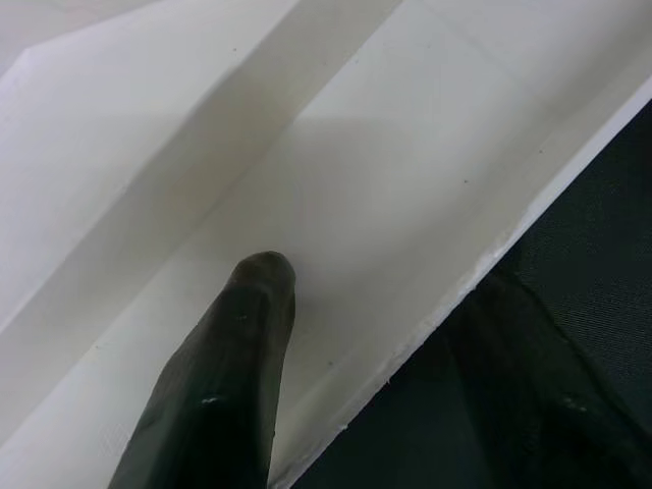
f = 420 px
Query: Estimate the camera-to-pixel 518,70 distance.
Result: 10.6 cm
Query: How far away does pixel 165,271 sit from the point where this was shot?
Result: 11.5 cm
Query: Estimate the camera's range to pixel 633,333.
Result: 9.2 cm
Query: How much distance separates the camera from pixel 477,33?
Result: 11.0 cm
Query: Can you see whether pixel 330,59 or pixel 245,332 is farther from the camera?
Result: pixel 330,59
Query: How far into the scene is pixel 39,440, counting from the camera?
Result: 12.3 cm
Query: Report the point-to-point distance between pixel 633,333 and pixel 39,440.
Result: 16.4 cm
